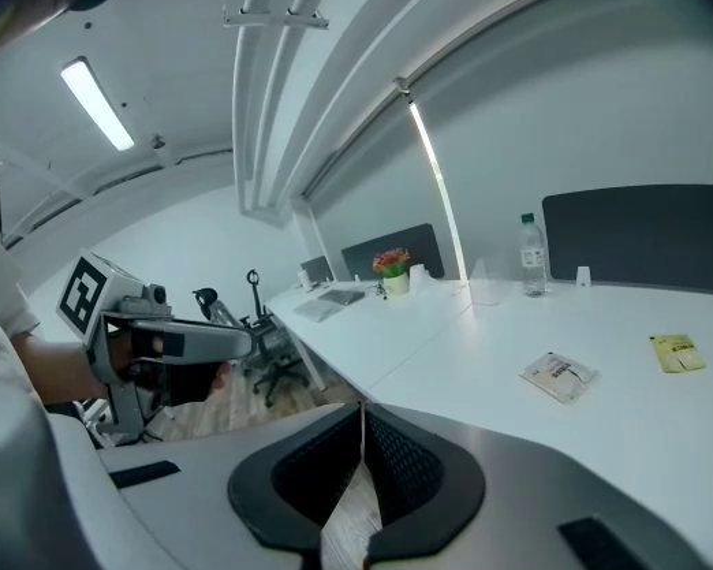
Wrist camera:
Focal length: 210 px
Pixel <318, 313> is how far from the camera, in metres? 0.971 m
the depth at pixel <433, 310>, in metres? 0.615 m
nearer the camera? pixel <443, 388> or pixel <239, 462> pixel <239, 462>
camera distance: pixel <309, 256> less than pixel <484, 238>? no
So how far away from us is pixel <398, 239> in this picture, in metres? 0.947 m
